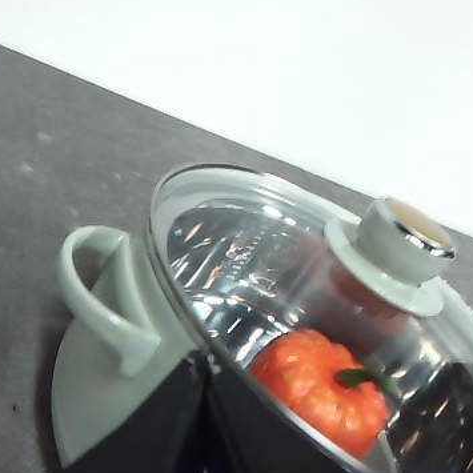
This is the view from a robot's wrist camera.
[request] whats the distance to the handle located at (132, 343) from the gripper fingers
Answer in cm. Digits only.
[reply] 11
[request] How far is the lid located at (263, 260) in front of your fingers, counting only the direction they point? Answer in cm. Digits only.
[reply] 26
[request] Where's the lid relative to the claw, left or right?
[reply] right
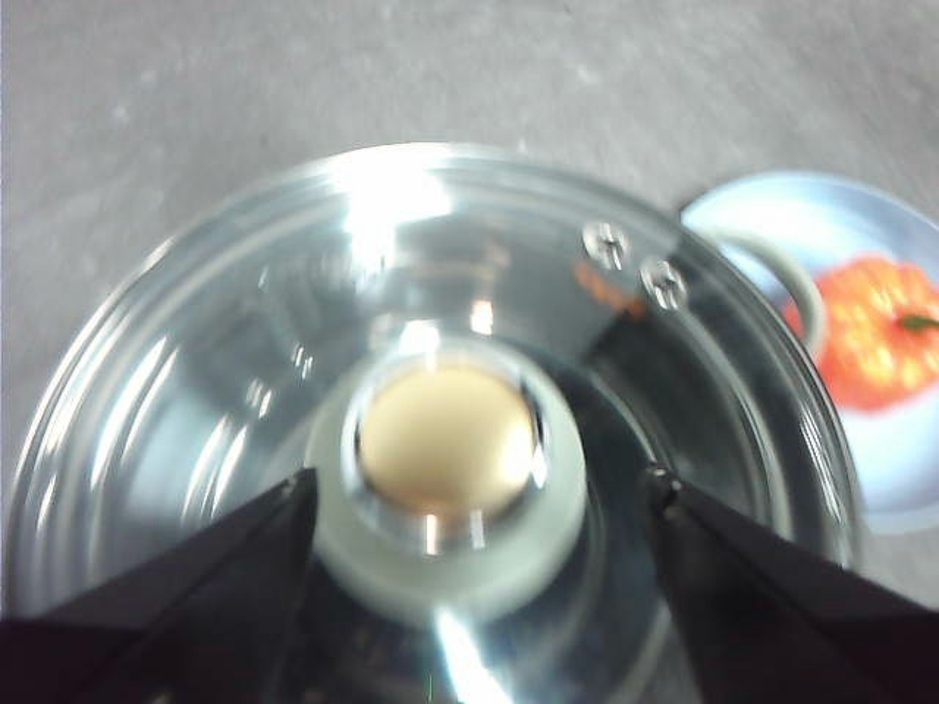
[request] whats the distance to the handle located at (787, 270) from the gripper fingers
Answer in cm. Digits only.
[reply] 17
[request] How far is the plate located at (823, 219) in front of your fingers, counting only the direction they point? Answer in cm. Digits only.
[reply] 28
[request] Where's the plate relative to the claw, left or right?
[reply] right
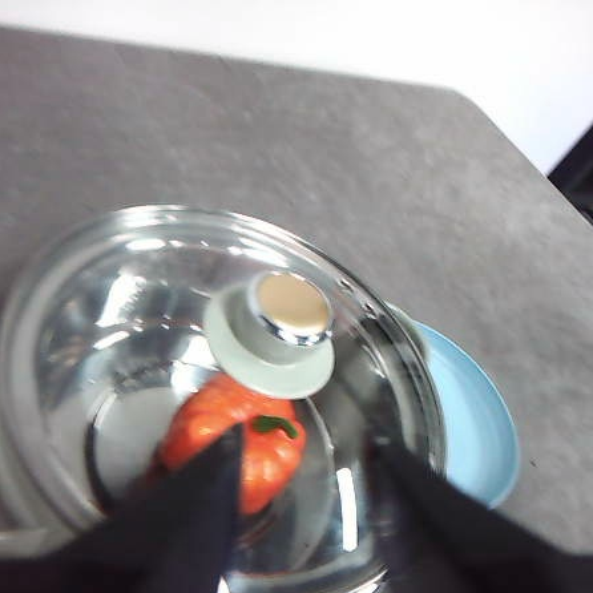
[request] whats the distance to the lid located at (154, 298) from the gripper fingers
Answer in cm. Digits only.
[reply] 27
